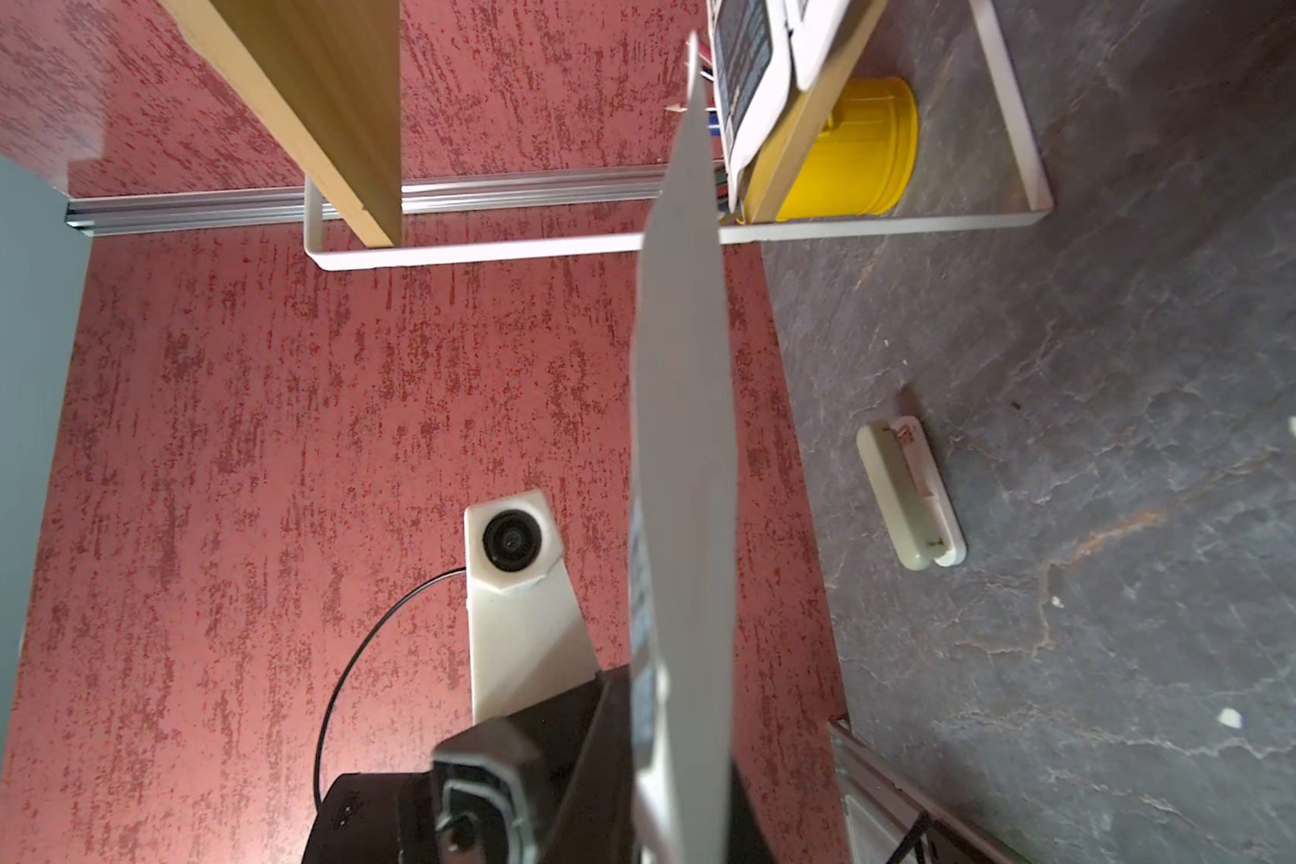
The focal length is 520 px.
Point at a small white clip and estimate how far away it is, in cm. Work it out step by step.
Pixel: (912, 492)
Endpoints: (878, 506), (942, 482)
Apparent size = sqrt((942 - 878)^2 + (506 - 482)^2) = 68 px
Actual size: about 4.7 cm
Distance from the camera = focal length * actual size / apparent size = 520 * 4.7 / 68 = 35.9 cm
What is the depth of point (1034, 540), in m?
0.299
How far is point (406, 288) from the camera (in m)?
0.741
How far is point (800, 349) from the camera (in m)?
0.615
